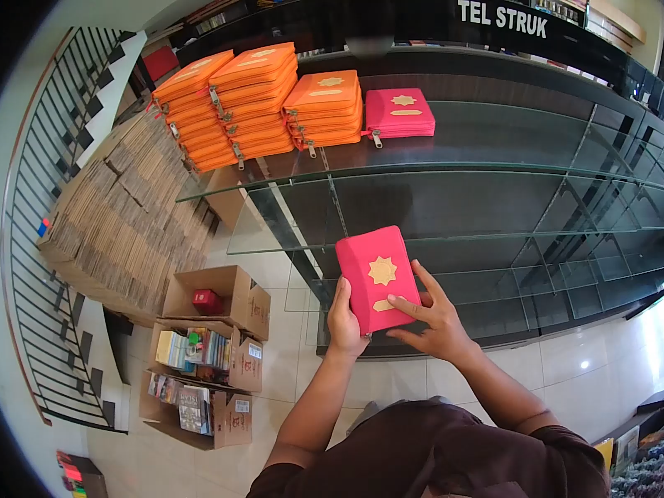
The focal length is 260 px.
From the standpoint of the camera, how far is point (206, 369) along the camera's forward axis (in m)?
1.490

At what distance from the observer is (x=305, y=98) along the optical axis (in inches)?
12.84

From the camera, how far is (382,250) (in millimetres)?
389

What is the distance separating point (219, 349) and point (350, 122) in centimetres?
159.5

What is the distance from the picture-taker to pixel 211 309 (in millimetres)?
1787

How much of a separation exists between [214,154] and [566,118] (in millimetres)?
804

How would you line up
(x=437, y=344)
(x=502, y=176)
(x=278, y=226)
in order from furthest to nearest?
(x=278, y=226)
(x=502, y=176)
(x=437, y=344)

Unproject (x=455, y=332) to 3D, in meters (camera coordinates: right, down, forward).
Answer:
(0.179, 0.123, 0.331)

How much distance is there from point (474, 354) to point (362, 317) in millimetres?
191

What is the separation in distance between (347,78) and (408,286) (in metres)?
0.356

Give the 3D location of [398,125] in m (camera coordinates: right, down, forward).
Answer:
(0.095, -0.184, 0.341)

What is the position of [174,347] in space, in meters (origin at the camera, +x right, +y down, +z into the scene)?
(-1.003, 0.599, 1.292)

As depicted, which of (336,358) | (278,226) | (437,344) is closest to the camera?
(437,344)

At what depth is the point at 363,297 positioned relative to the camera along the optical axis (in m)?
0.384

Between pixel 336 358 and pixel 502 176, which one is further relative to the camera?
pixel 502 176

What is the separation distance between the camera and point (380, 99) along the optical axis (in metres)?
0.397

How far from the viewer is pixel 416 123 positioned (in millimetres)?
338

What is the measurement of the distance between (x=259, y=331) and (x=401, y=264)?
4.673 feet

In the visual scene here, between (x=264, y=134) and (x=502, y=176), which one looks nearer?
(x=264, y=134)

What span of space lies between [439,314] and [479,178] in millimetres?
487

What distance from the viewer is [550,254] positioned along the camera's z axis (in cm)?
86.7

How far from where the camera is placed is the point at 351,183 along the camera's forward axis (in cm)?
68.5

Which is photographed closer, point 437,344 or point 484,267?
point 437,344
